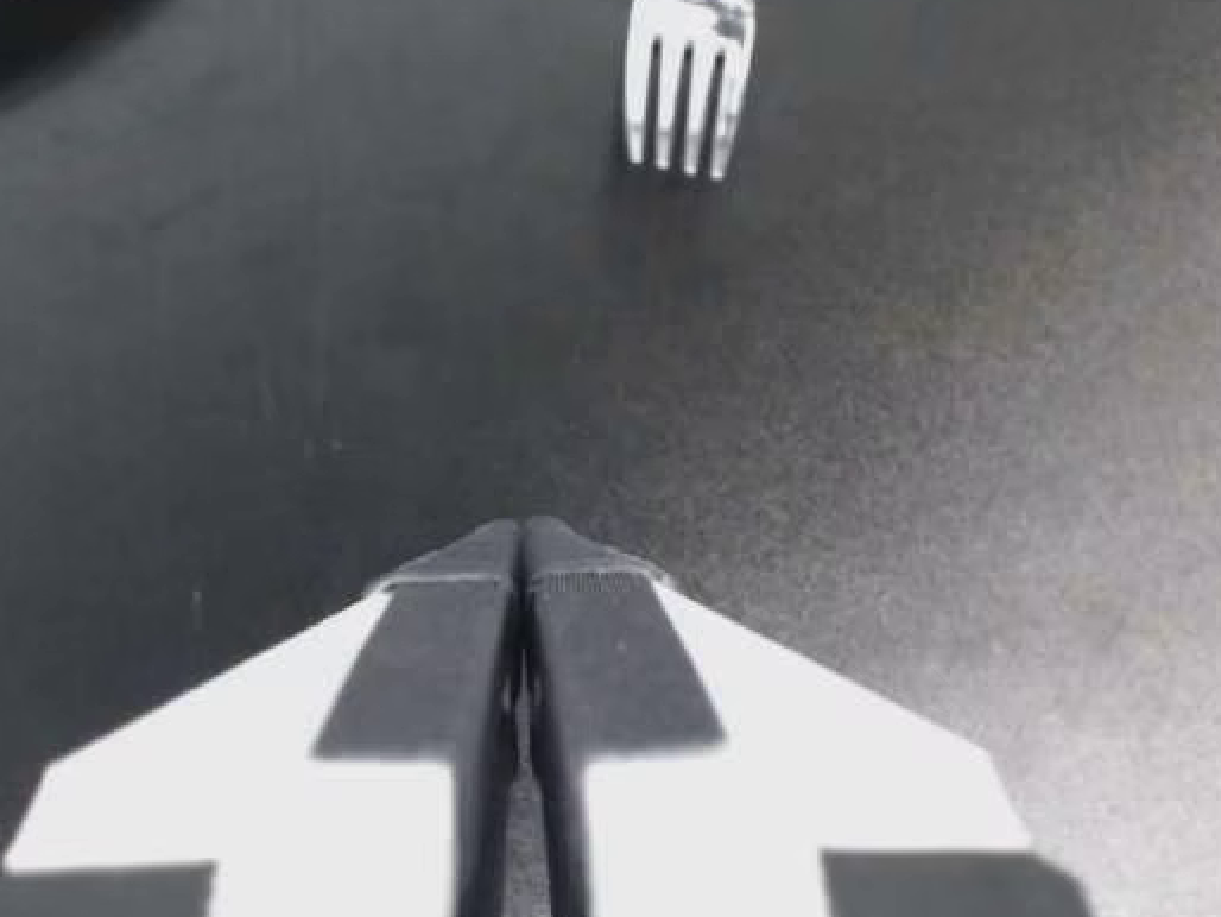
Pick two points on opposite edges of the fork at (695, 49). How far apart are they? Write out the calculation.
Real size: about 2.5 cm
Edge pixels: (627, 42), (749, 56)
Size in the image = sqrt((749 - 627)^2 + (56 - 42)^2) = 123 px
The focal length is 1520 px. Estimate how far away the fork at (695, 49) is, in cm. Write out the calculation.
Distance from the camera = focal length * real size / size in the image = 1520 * 2.5 / 123 = 30.9 cm
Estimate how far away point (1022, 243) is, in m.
0.312
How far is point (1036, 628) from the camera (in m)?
0.291
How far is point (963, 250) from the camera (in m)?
0.310
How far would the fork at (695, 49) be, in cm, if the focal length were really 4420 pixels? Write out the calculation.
Distance from the camera = focal length * real size / size in the image = 4420 * 2.5 / 123 = 89.8 cm
